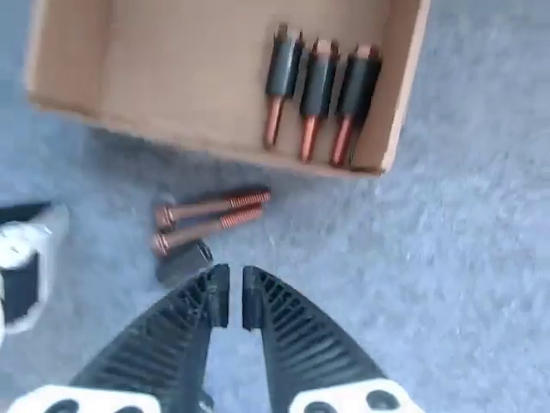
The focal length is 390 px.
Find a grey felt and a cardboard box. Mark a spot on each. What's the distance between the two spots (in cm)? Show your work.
Grey felt: at (426, 258), depth ≈ 25.2 cm
Cardboard box: at (170, 72), depth ≈ 26.4 cm
Gap across the image ≈ 21.0 cm
Depth gap = 26.4 − 25.2 = 1.2 cm
Distance = √(gap across the image² + depth gap²) = √(21.0² + 1.2²) = 21.0 cm
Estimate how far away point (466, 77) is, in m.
0.237
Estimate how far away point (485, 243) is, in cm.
24.5
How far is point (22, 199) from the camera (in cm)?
27.2
